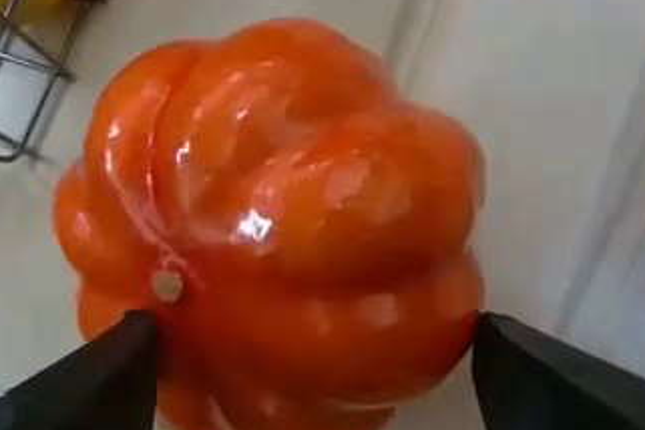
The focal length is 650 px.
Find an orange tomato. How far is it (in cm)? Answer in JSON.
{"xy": [274, 191], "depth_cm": 8.9}
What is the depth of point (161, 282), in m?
0.099
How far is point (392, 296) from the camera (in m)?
0.091
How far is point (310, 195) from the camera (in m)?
0.087
